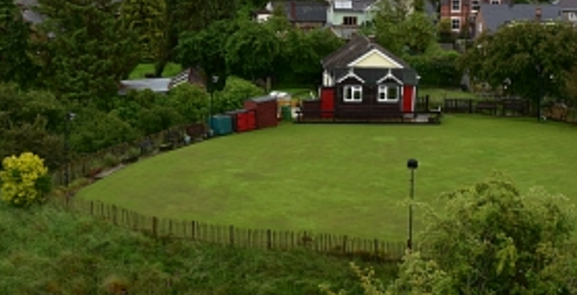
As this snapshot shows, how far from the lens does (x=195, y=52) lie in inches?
1996

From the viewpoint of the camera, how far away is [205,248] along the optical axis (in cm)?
2319

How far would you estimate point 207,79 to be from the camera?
51.1 metres

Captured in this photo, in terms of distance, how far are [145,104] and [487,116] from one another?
58.9ft

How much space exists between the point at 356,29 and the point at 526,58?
1092 inches

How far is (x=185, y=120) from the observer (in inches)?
1502

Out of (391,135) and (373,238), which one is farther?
(391,135)

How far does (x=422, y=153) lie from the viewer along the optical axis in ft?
113

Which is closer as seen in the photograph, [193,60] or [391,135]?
[391,135]

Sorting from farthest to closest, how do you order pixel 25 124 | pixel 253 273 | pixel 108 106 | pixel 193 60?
1. pixel 193 60
2. pixel 108 106
3. pixel 25 124
4. pixel 253 273

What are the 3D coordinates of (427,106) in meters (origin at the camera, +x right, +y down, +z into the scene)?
(7.24, -2.24, 45.17)

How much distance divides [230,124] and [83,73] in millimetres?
7295

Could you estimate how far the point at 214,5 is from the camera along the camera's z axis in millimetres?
53491

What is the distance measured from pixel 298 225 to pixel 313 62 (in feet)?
93.4

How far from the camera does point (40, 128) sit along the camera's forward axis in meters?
30.8

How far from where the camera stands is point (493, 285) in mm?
15591

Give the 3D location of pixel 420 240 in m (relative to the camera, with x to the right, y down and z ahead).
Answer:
(2.40, 1.69, 15.93)

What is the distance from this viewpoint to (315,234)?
24.0 meters

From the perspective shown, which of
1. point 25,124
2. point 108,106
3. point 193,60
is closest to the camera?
point 25,124

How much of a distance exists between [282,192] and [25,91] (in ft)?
44.3

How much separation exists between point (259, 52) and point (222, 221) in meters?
25.0

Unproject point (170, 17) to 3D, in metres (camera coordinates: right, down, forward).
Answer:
(-8.19, -9.04, 56.94)
